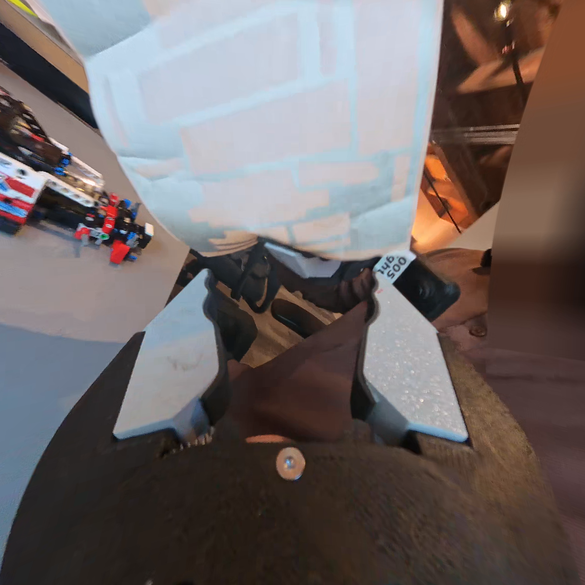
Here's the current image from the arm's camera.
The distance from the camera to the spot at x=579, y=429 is 18 centimetres.
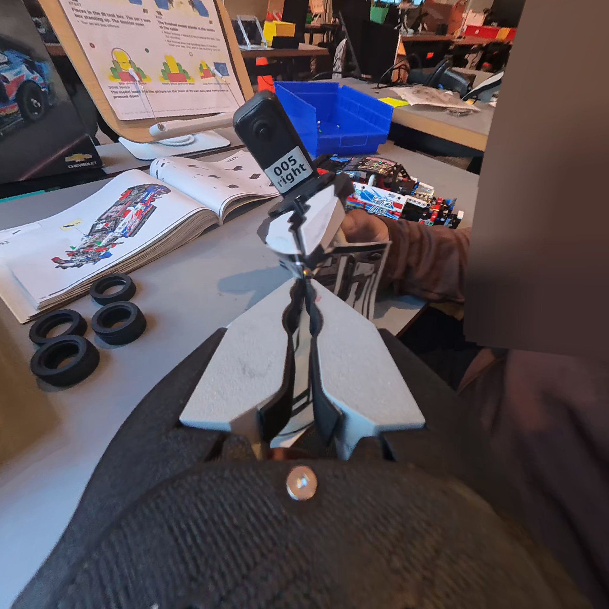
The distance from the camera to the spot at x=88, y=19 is 40 centimetres.
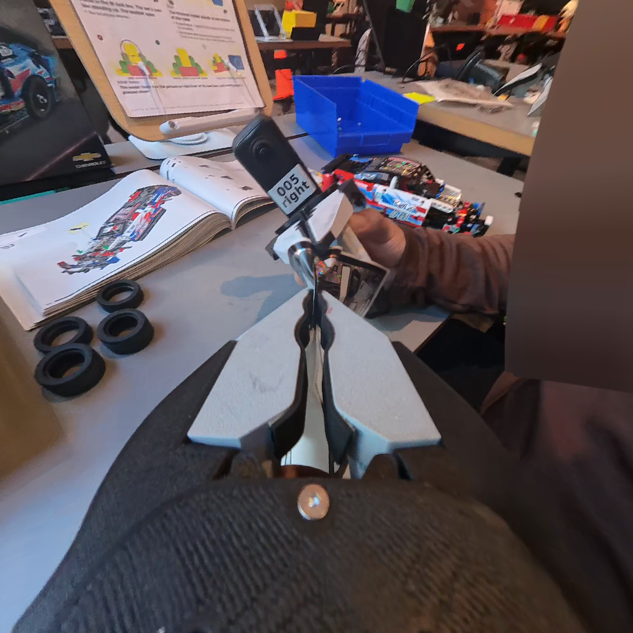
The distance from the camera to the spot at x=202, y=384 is 8 centimetres.
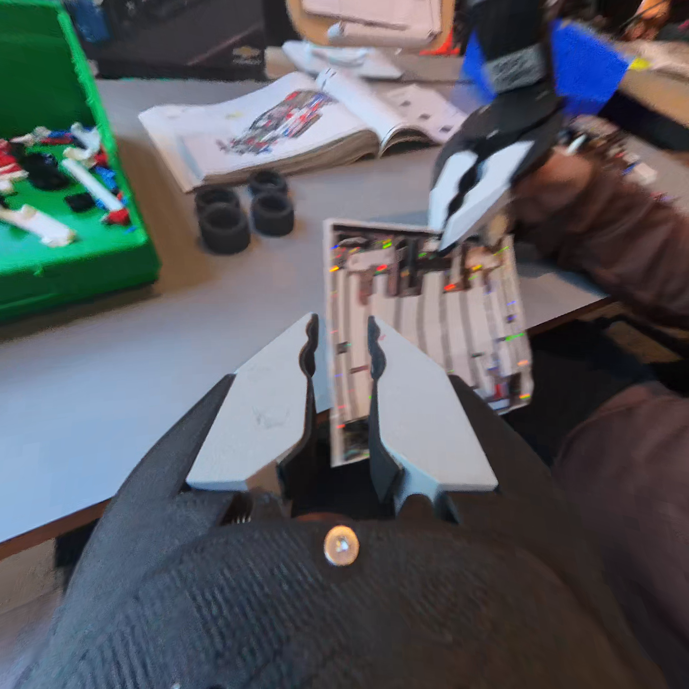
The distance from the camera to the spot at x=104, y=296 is 23 centimetres.
